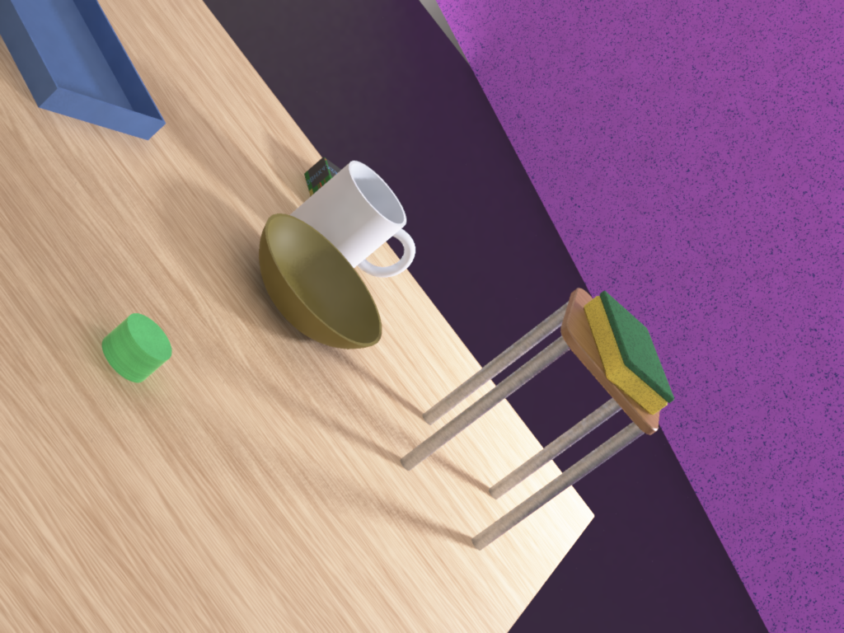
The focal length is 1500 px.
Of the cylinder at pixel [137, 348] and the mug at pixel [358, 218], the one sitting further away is the mug.
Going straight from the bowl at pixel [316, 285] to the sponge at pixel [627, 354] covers 0.30 m.
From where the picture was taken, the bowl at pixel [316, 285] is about 1.32 m away.
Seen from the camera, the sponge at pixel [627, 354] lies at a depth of 1.18 m.
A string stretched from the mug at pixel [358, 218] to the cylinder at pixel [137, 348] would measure 0.39 m.
